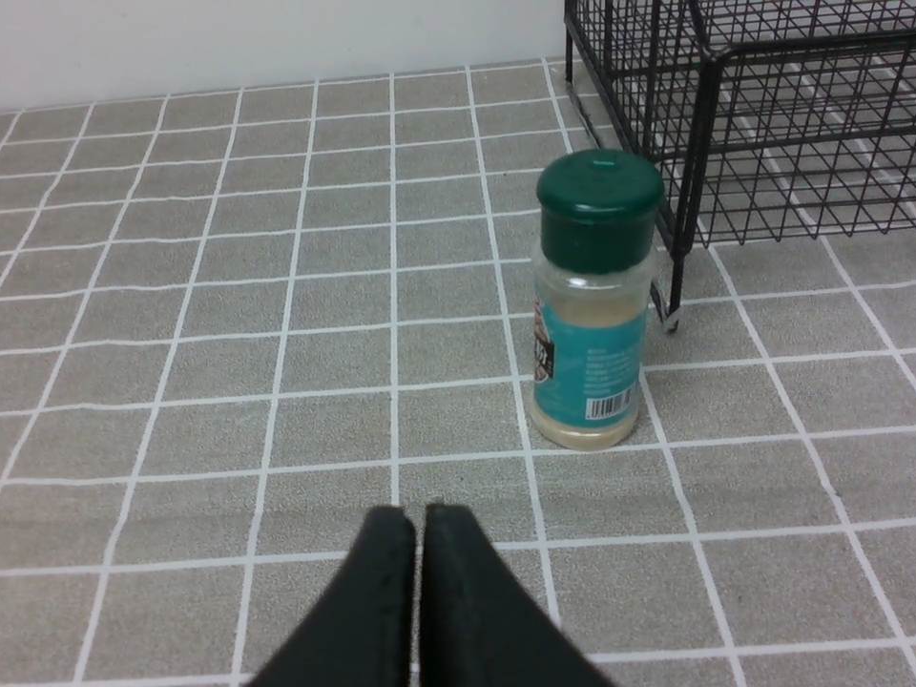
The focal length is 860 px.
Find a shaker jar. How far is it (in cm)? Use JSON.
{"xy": [595, 304], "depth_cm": 26.9}
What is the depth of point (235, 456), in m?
0.321
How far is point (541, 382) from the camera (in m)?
0.305
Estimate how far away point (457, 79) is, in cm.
55.1
